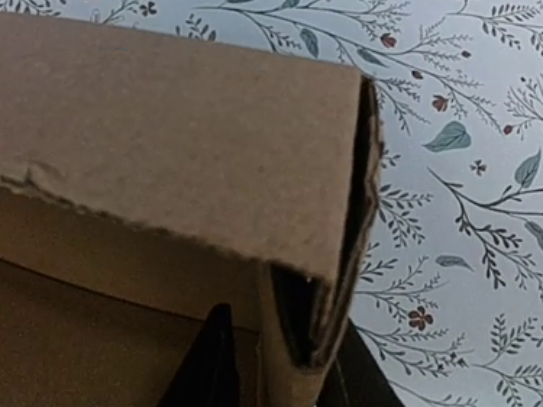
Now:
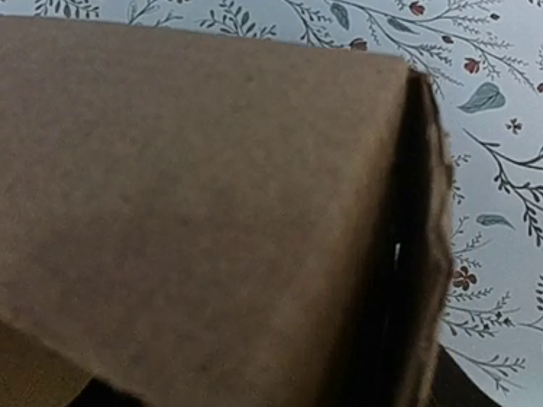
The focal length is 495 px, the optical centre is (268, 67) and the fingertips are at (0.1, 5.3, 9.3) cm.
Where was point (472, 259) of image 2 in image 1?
[430, 300]
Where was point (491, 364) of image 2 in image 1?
[444, 403]
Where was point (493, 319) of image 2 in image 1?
[447, 359]
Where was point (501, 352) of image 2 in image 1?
[454, 392]
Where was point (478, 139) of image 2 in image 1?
[442, 179]
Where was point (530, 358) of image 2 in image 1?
[482, 398]
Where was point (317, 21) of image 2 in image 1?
[286, 46]
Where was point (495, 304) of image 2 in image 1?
[450, 345]
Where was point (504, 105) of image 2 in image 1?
[470, 145]
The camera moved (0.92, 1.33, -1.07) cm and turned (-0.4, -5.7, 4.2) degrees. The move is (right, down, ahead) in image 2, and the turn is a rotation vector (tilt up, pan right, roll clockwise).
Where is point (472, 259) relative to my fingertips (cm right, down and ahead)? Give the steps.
Same point in image 1: (430, 300)
Lens distortion: too large to triangulate
Depth ≈ 25.0 cm
Right of the camera ≈ 11.6 cm
Down from the camera ≈ 10.9 cm
Offset = (right, down, depth) - fingertips = (11.6, 10.9, 25.0) - (0.1, 5.3, 9.3) = (11.5, 5.6, 15.7) cm
Would closing now pinch that exact spot? no
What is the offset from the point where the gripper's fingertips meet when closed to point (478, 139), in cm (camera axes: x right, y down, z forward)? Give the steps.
Same point in image 1: (442, 179)
Lens distortion: too large to triangulate
Depth ≈ 28.5 cm
Right of the camera ≈ 13.0 cm
Down from the camera ≈ 4.4 cm
Offset = (right, down, depth) - fingertips = (13.0, 4.4, 28.5) - (0.1, 5.3, 9.3) = (12.9, -0.9, 19.2) cm
Would closing now pinch that exact spot? no
